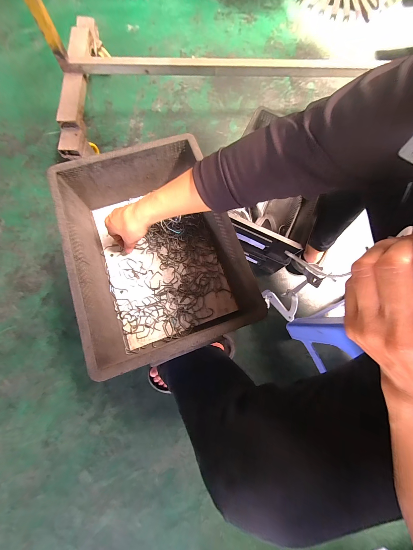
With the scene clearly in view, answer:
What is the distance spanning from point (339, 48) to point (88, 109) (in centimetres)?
112.8

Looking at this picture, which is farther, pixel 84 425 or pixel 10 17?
pixel 10 17

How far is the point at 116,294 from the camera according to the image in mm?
405

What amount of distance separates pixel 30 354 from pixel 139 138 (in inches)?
31.91

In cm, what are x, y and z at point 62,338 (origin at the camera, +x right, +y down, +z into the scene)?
(-42.7, 18.8, 64.2)

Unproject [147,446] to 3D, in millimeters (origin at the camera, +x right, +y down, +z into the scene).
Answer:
(-156, 458, 576)

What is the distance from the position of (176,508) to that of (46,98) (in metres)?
1.416

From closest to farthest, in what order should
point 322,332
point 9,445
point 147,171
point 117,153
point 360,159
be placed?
point 360,159
point 117,153
point 147,171
point 322,332
point 9,445

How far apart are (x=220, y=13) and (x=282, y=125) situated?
1327 millimetres

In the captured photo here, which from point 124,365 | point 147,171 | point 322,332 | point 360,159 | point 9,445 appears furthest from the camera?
point 9,445

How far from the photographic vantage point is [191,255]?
1.432ft

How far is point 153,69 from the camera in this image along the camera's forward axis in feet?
2.218

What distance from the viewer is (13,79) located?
2.890 ft

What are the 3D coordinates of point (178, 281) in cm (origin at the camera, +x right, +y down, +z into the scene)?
(-5.4, 1.3, 42.4)

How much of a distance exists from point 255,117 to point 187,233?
16.02 inches

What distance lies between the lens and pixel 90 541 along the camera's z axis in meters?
0.522

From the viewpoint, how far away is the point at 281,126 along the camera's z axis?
0.203 meters

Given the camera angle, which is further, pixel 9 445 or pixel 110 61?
pixel 110 61

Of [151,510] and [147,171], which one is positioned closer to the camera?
[147,171]

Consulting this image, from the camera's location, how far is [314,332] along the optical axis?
0.535m

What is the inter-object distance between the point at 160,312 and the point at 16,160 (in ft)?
2.766

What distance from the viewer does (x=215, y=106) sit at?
869 millimetres

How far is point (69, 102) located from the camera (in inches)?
25.57
